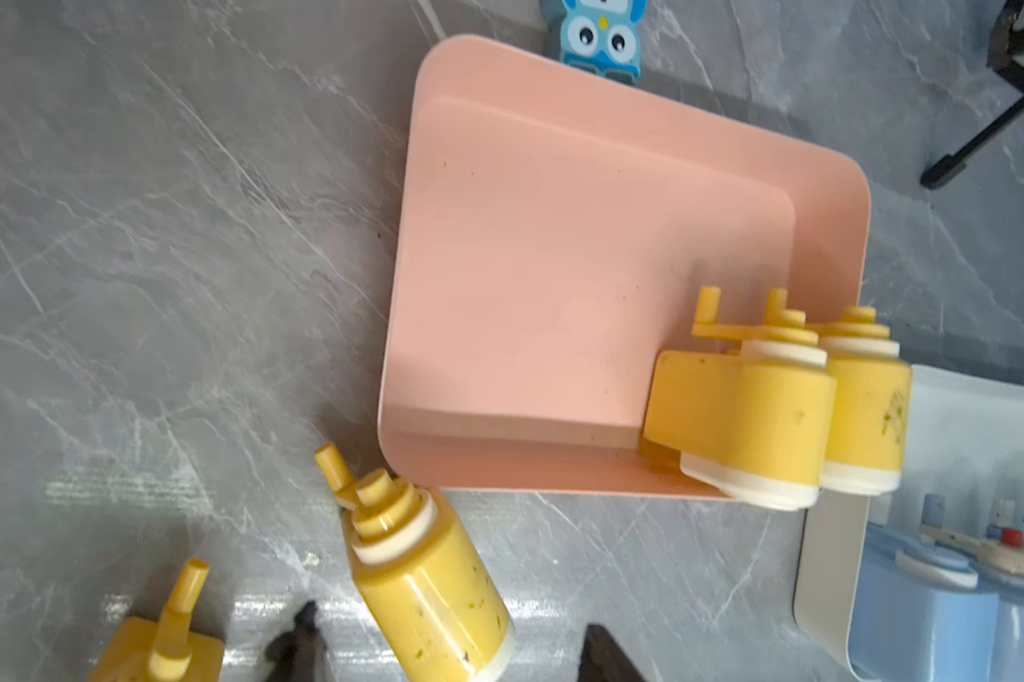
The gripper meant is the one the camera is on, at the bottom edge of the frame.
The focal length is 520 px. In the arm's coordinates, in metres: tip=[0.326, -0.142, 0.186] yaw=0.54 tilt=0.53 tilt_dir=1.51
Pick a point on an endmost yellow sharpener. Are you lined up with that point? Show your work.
Endmost yellow sharpener: pixel (419, 572)
Going straight down, the gripper lands at: (371, 496)
Offset right in the picture ≈ 0.014 m
Offset up in the picture ≈ -0.023 m
Picture right, in the arm's axes = (cos(yaw), sin(yaw)) = (cos(0.54), sin(0.54)) = (0.858, 0.514)
Picture up, in the arm's axes = (-sin(yaw), cos(yaw)) = (-0.514, 0.858)
Move = offset right × picture right + offset up × picture up = 0.014 × (0.858, 0.514) + (-0.023) × (-0.514, 0.858) = (0.024, -0.013) m
Goal = tip + move = (0.326, -0.142) + (0.024, -0.013) = (0.350, -0.155) m
Length of the move = √(0.024² + (-0.013)²) = 0.027 m
Lined up (within 0.02 m)? 0.027 ≥ 0.02, so no
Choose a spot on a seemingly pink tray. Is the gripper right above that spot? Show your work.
Seemingly pink tray: pixel (588, 199)
Going straight down, the gripper lands at: (371, 496)
Offset right in the picture ≈ 0.131 m
Offset up in the picture ≈ 0.128 m
Picture right, in the arm's axes = (cos(yaw), sin(yaw)) = (cos(0.54), sin(0.54)) = (0.858, 0.514)
Picture up, in the arm's axes = (-sin(yaw), cos(yaw)) = (-0.514, 0.858)
Move = offset right × picture right + offset up × picture up = 0.131 × (0.858, 0.514) + 0.128 × (-0.514, 0.858) = (0.047, 0.177) m
Goal = tip + move = (0.326, -0.142) + (0.047, 0.177) = (0.373, 0.035) m
Length of the move = √(0.047² + 0.177²) = 0.183 m
Lined up (within 0.02 m)? 0.183 ≥ 0.02, so no
